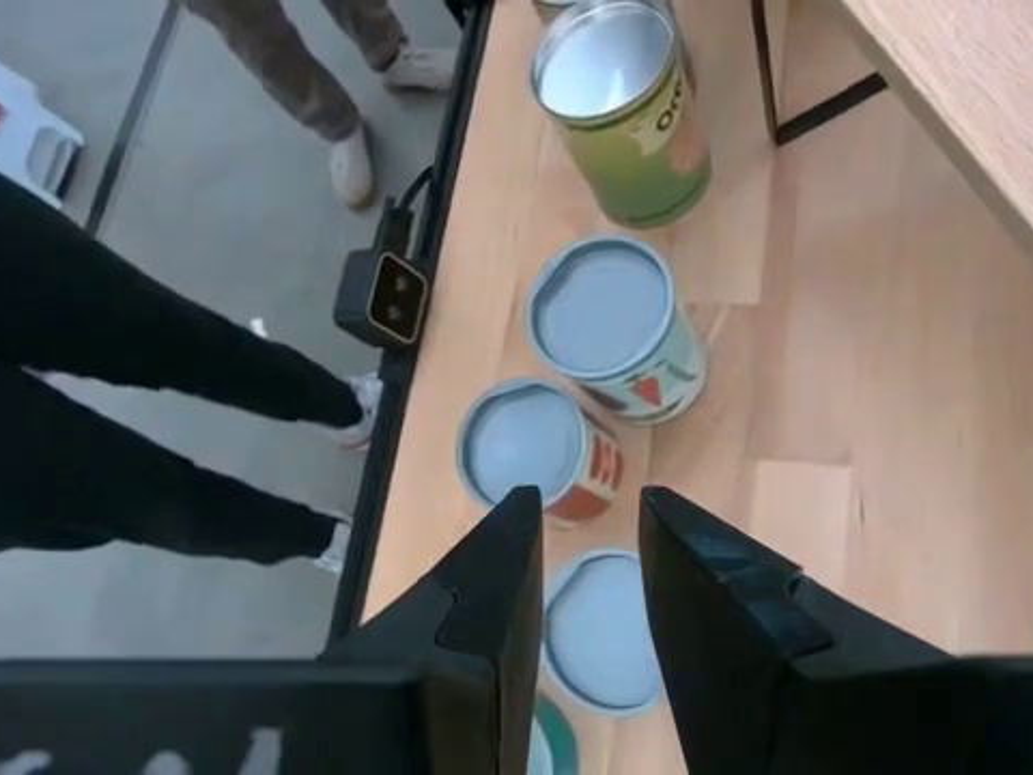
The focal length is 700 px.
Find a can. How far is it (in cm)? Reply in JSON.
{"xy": [612, 334], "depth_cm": 28.8}
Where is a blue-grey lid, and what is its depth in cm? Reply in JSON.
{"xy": [521, 440], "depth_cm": 31.7}
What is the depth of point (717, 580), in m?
0.074
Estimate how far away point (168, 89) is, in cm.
209.0
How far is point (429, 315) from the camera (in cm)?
42.4
